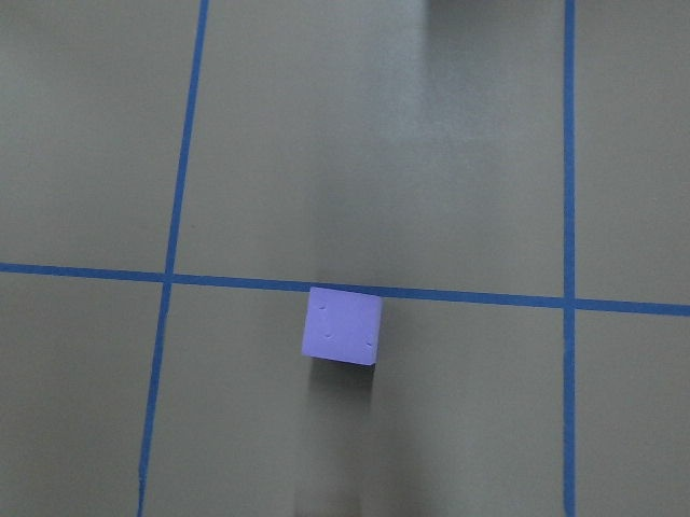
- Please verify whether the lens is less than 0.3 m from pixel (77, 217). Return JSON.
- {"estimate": false}
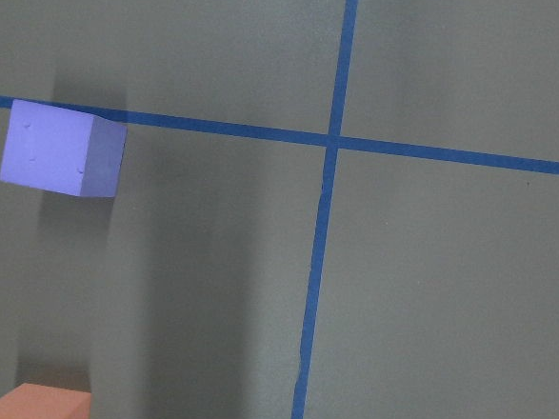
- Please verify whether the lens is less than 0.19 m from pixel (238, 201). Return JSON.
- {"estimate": false}
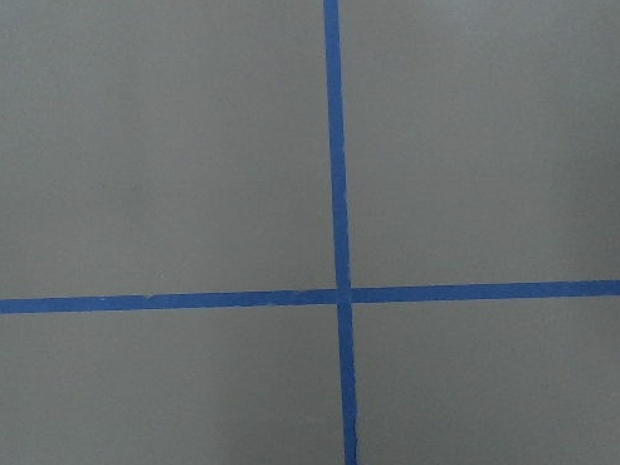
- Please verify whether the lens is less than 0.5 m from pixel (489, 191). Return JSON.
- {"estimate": true}
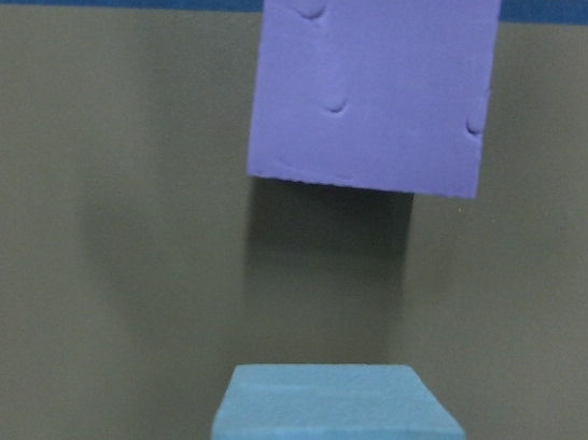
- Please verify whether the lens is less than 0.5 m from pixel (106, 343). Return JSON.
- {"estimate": true}
